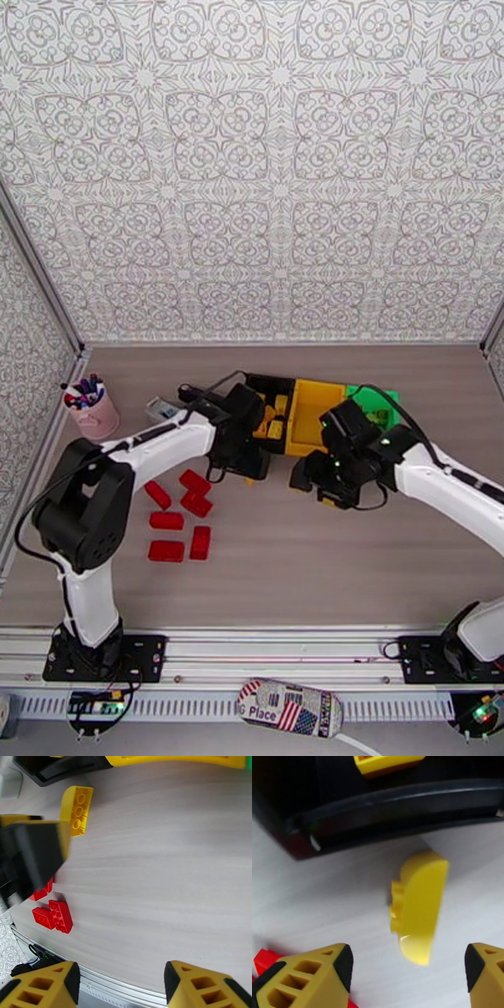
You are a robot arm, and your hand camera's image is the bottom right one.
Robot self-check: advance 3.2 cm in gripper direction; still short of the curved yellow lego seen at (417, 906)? no
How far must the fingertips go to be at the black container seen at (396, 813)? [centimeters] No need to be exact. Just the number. 7
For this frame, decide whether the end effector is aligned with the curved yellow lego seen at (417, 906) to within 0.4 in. no
